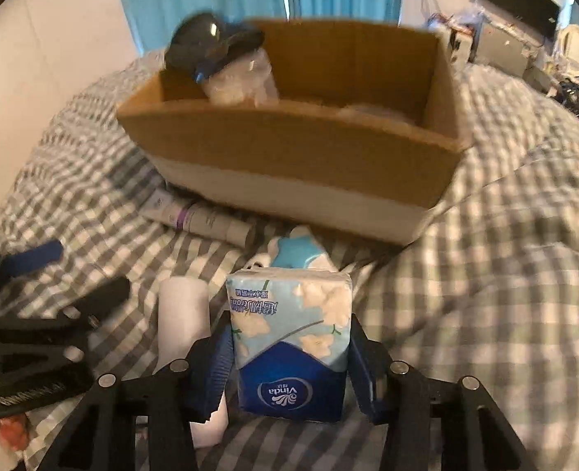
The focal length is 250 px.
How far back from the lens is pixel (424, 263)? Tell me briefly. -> Looking through the camera, pixel (424, 263) is about 5.5 inches away.
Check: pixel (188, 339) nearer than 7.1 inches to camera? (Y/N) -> Y
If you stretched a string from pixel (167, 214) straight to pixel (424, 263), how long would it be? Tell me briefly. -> A straight line from pixel (167, 214) to pixel (424, 263) would be 8.0 inches long.
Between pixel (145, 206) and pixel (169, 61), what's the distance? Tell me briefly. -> Pixel (145, 206) and pixel (169, 61) are 5.3 inches apart.
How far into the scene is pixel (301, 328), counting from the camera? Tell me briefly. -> Seen from the camera, pixel (301, 328) lies at a depth of 3.7 inches.
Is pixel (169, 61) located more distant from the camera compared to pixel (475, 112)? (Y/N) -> N
